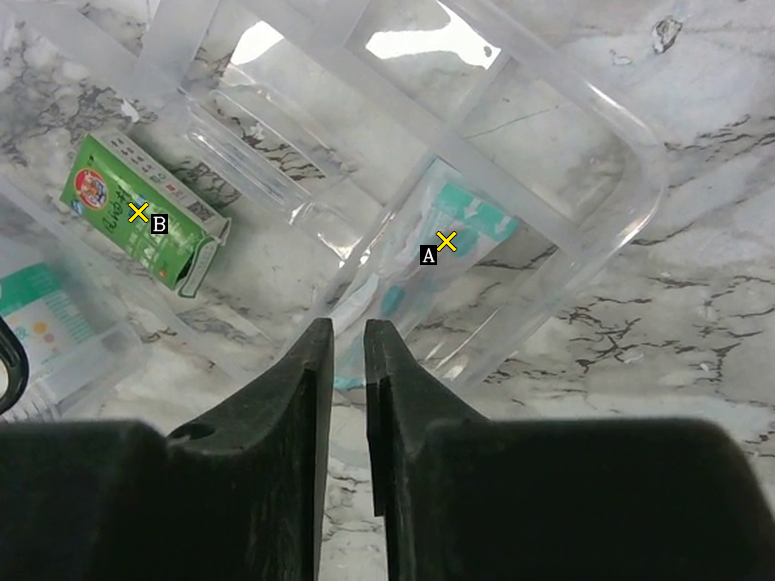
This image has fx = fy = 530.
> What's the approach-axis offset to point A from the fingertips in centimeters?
3.1 centimeters
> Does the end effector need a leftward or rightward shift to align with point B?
left
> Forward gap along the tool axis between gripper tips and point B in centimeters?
5.5 centimeters
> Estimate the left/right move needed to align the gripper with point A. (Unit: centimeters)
3.0 centimeters to the right
